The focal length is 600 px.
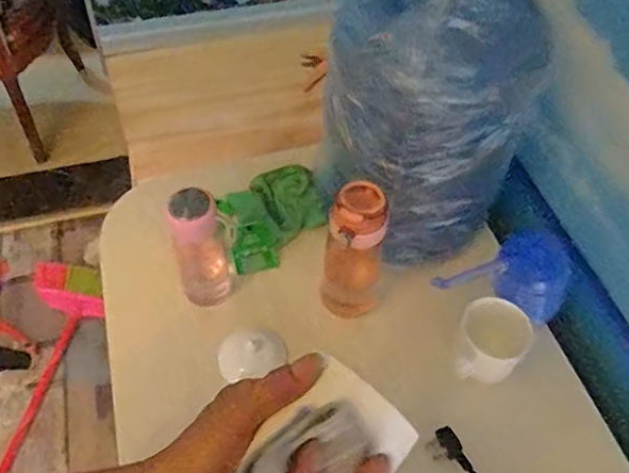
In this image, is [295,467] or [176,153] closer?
[295,467]

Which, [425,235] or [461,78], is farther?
[425,235]

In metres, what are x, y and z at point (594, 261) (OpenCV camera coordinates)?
(0.370, 0.032, 0.819)

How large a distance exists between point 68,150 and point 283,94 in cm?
79.7

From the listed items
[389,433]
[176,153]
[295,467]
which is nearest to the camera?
[295,467]

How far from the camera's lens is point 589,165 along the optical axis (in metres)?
0.811

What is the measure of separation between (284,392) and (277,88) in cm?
140.4

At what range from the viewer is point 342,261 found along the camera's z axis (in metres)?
0.832

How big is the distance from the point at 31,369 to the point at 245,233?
989 millimetres

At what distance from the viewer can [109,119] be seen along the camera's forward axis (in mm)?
1904

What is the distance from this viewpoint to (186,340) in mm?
1102

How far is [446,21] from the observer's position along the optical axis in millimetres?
620

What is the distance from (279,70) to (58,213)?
2.798 ft

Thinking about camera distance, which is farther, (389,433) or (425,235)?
(425,235)

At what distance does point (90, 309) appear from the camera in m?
1.665

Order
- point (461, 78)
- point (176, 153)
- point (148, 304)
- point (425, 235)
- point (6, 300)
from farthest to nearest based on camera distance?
point (176, 153)
point (6, 300)
point (148, 304)
point (425, 235)
point (461, 78)

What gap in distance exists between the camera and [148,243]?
40.52 inches

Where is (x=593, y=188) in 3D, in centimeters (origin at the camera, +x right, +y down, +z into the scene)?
(36.8, -6.5, 81.4)

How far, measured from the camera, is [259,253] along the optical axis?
909 mm

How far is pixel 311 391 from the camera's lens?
356 mm

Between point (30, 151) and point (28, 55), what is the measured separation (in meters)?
0.317

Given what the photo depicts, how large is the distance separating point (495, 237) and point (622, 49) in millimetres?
291

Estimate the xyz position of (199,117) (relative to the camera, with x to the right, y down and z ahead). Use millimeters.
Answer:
(-338, -349, 1725)
